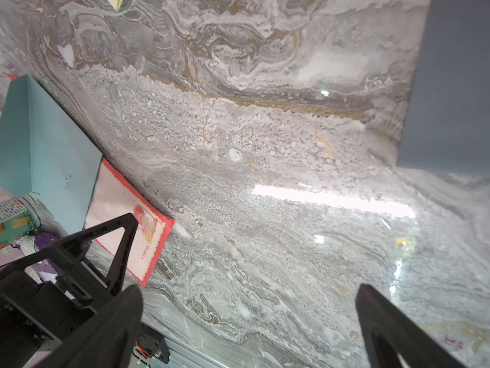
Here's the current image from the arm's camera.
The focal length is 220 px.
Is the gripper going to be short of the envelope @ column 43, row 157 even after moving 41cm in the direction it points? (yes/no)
no
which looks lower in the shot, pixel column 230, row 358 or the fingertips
pixel column 230, row 358
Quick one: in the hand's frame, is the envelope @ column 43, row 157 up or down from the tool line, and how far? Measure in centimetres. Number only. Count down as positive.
3.0
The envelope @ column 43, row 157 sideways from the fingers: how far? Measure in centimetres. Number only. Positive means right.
-27.7
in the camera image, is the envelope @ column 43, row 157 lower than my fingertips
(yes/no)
no
